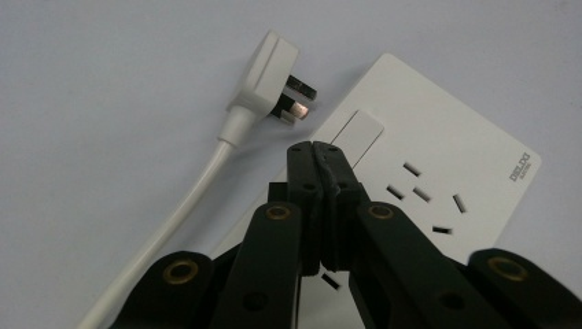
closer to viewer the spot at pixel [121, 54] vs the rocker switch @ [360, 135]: the rocker switch @ [360, 135]
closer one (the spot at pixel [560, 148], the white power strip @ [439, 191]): the white power strip @ [439, 191]
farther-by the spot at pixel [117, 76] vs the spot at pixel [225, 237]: 6.0 centimetres
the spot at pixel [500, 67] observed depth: 17.0 centimetres
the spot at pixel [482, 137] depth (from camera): 13.1 centimetres
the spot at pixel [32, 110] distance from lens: 15.3 centimetres
